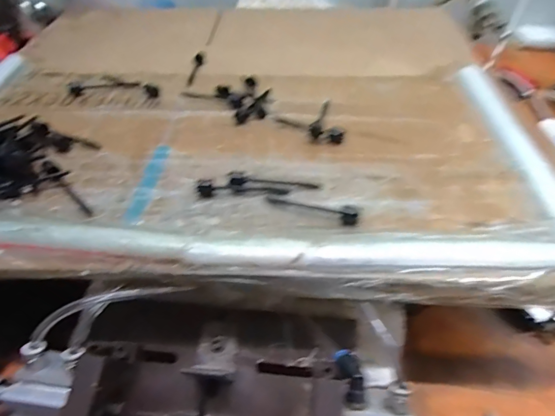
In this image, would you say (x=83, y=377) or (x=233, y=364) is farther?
(x=233, y=364)

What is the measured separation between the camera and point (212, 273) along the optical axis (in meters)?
0.30

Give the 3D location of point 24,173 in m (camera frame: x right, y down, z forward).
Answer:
(-0.238, -0.033, 0.368)

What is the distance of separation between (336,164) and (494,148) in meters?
0.17

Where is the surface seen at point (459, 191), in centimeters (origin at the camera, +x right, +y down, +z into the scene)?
(17.3, -1.6, 37.2)

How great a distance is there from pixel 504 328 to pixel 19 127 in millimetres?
557

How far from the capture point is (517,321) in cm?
41.3

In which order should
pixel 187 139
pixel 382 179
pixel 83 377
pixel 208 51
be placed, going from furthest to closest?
pixel 208 51, pixel 187 139, pixel 382 179, pixel 83 377

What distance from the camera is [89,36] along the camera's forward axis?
2.197 ft

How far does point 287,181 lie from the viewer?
1.238ft

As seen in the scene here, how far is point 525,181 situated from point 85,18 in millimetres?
715

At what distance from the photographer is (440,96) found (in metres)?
0.49

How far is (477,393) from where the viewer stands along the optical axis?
1.245 ft

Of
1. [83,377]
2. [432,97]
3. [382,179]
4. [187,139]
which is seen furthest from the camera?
[432,97]

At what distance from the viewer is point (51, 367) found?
0.995 feet

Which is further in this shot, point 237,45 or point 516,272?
point 237,45

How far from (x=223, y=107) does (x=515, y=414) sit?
0.44 metres

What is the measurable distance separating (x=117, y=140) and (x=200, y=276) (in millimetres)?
217

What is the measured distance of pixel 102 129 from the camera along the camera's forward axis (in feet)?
1.45

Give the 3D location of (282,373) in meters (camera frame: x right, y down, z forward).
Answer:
(0.005, 0.145, 0.342)

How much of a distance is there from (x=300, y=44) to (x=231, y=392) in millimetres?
538

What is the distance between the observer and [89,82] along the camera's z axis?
497mm

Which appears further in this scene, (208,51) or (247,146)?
(208,51)
